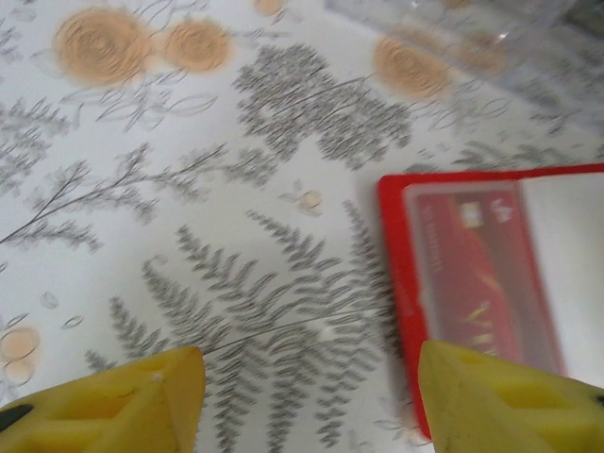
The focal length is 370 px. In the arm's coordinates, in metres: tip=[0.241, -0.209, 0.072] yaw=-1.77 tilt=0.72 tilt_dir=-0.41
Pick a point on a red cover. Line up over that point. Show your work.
Red cover: at (397, 226)
Spot straight below the gripper: (285, 346)
Offset right in the image ≈ 0.045 m
Offset up in the image ≈ 0.048 m
Image right, in the arm's axes = (cos(yaw), sin(yaw)) = (cos(-1.77), sin(-1.77)) = (-0.198, -0.980)
Image up, in the arm's axes = (-sin(yaw), cos(yaw)) = (0.980, -0.198)
Move = offset right × image right + offset up × image up = 0.045 × (-0.198, -0.980) + 0.048 × (0.980, -0.198) = (0.038, -0.054) m
Target = tip + move = (0.241, -0.209) + (0.038, -0.054) = (0.279, -0.263) m
Distance to move = √(0.038² + (-0.054)²) = 0.066 m
Lined up before the move (within 0.02 m)? 0.066 ≥ 0.02, so no
